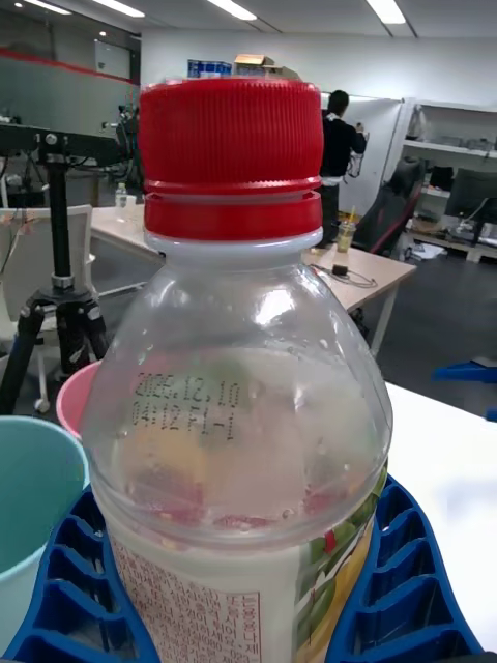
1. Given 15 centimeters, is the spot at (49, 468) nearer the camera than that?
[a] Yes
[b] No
[b] No
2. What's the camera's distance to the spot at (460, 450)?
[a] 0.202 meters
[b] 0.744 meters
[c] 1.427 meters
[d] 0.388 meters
[b] 0.744 meters
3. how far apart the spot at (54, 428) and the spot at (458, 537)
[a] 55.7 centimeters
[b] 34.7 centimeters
[a] 55.7 centimeters
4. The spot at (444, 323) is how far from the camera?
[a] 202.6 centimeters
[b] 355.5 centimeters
[b] 355.5 centimeters
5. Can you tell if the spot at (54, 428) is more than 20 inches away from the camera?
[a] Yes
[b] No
[b] No
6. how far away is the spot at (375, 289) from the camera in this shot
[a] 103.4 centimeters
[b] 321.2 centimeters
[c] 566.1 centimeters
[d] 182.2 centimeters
[d] 182.2 centimeters
